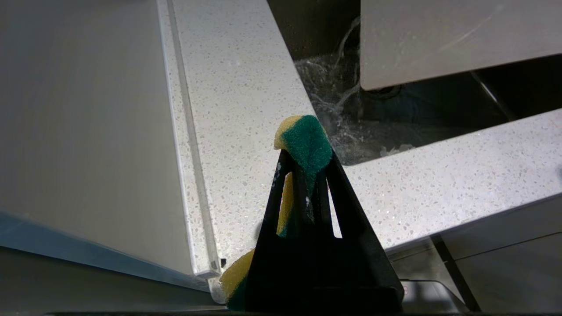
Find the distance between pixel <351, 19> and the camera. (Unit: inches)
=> 26.0in
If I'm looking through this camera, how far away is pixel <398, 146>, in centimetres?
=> 61.0cm
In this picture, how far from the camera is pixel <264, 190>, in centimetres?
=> 32.5cm
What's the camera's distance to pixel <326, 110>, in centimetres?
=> 65.4cm
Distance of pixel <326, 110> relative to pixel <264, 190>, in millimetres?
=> 381mm
